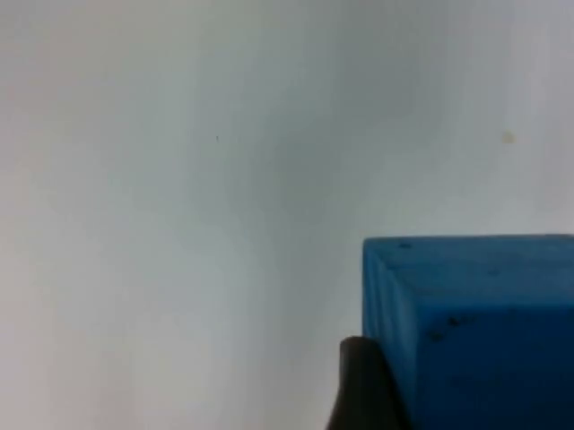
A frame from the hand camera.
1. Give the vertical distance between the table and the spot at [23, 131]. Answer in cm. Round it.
It's 0 centimeters up.
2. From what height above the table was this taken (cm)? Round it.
It's 26 centimeters up.
